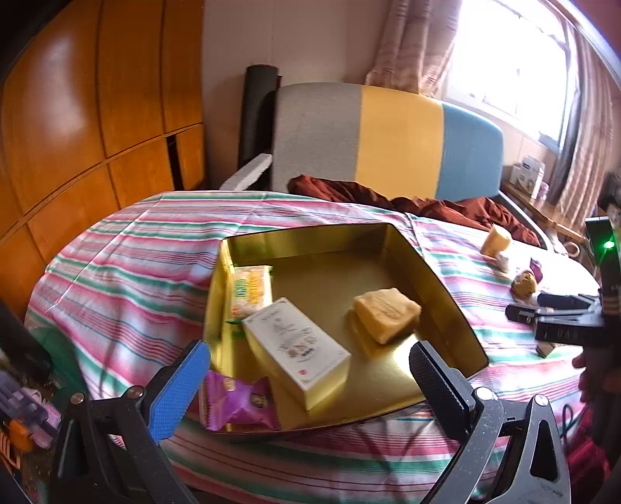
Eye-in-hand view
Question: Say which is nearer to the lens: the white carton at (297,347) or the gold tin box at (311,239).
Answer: The white carton.

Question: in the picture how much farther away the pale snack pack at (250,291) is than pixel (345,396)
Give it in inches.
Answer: 3.3 in.

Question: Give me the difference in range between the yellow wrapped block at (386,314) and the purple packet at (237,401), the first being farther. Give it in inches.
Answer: 3.1 in.

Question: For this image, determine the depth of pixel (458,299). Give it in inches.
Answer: 12.7 in.

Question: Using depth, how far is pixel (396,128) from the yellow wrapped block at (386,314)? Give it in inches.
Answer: 36.4 in.

